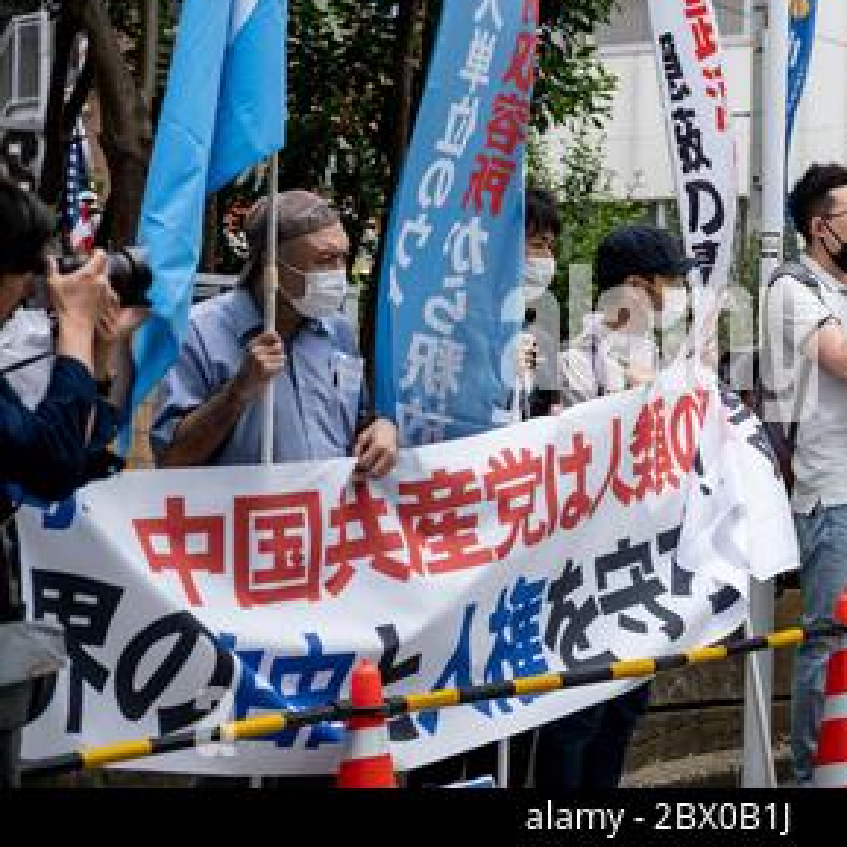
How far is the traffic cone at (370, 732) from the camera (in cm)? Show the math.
Endpoints: (366, 660), (366, 788)
Real span: about 29.7 cm
Apparent span = 788 - 660 = 128 px
Focal length: about 2270 px
Depth = focal length * real span / apparent span = 2270 * 29.7 / 128 = 526.7 cm
